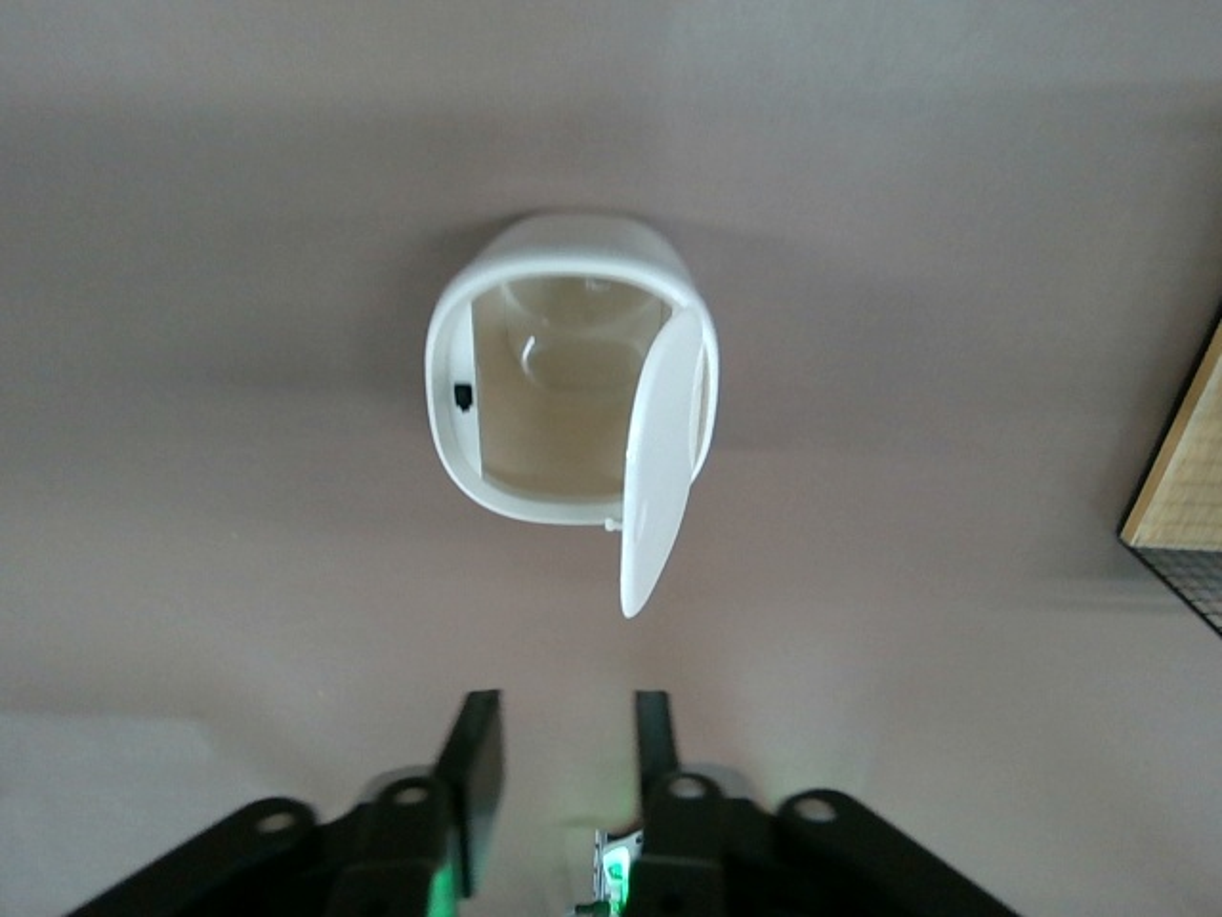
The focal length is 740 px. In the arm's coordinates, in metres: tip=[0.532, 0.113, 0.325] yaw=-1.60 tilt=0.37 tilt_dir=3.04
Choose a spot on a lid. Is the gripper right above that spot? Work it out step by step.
Lid: at (663, 449)
Spot straight below the gripper: (616, 288)
Offset right in the image ≈ 0.023 m
Offset up in the image ≈ -0.011 m
Image right, in the arm's axes = (cos(yaw), sin(yaw)) = (cos(-1.60), sin(-1.60)) = (-0.029, -1.000)
Image up, in the arm's axes = (-sin(yaw), cos(yaw)) = (1.000, -0.029)
Move = offset right × image right + offset up × image up = 0.023 × (-0.029, -1.000) + (-0.011) × (1.000, -0.029) = (-0.012, -0.023) m
Goal = tip + move = (0.532, 0.113) + (-0.012, -0.023) = (0.520, 0.090) m
Distance to move = √((-0.012)² + (-0.023)²) = 0.026 m
Lined up (within 0.02 m)? 0.026 ≥ 0.02, so no
